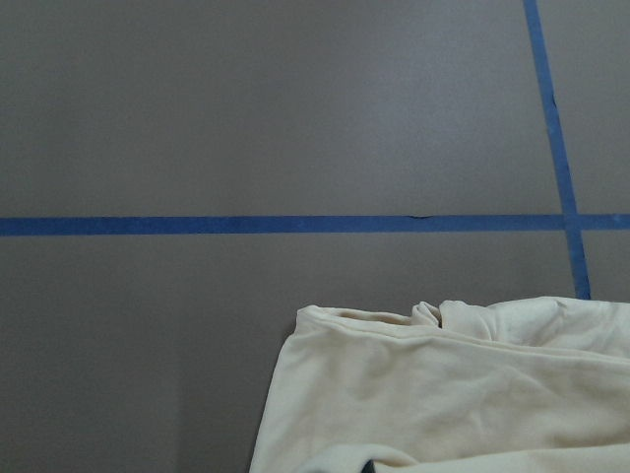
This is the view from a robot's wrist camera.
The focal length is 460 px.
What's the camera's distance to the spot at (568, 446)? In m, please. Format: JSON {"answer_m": 0.237}
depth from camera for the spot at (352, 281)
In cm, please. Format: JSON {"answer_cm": 25.9}
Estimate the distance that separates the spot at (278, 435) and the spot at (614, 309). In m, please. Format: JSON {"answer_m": 0.203}
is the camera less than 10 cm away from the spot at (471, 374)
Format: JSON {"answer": false}
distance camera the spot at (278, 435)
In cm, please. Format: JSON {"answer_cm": 22.7}
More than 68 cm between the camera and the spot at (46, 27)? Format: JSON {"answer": false}
